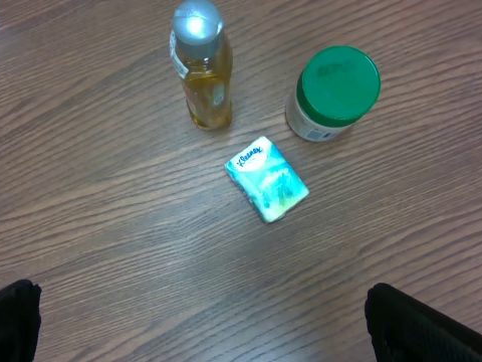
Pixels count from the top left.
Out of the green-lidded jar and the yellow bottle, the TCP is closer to the yellow bottle.
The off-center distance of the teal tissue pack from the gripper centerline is 0.05 meters right.
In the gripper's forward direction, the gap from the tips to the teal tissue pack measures 0.22 meters.
